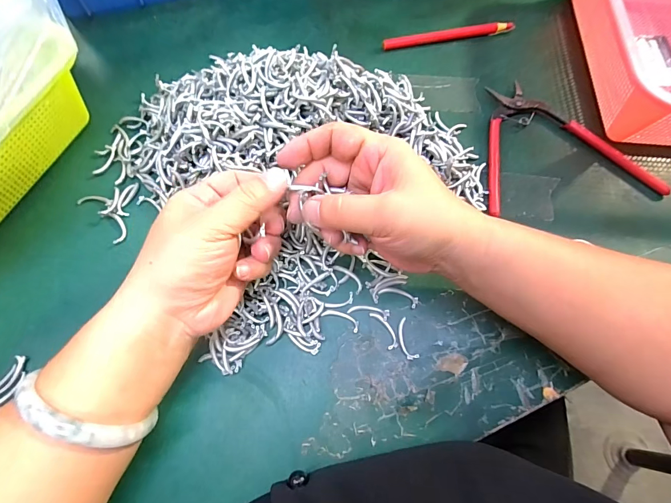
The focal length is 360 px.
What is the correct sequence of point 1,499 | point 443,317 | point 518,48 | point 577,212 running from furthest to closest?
point 518,48
point 577,212
point 443,317
point 1,499

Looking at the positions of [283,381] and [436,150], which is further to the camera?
[436,150]

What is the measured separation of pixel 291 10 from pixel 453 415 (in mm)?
424

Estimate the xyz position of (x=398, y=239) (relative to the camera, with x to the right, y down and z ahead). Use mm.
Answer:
(35, -7, 199)

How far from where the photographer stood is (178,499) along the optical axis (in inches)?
8.67

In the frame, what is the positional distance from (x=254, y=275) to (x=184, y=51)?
28.7 cm

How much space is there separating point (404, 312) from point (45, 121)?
31.7 cm

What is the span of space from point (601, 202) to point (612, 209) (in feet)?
0.034

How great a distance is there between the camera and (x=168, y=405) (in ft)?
0.792

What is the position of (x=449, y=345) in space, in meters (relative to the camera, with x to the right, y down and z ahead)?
(0.082, 0.068, 0.258)

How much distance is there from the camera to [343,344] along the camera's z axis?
10.17 inches

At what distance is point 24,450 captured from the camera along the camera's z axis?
6.47 inches

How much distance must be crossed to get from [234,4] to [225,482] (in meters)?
0.452

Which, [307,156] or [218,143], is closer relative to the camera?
[307,156]

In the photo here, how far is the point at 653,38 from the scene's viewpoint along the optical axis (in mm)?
366

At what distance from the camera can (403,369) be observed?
25.1 cm

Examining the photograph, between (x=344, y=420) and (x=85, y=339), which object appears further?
(x=344, y=420)

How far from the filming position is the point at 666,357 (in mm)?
197

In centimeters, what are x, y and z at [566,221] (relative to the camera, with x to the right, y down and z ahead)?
(19.2, -2.5, 29.8)

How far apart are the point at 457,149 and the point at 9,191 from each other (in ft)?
1.200

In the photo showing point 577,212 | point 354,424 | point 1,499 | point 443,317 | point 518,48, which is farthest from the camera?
point 518,48

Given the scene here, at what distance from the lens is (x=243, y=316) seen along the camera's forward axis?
0.847 ft

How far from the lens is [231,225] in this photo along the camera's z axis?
195 mm
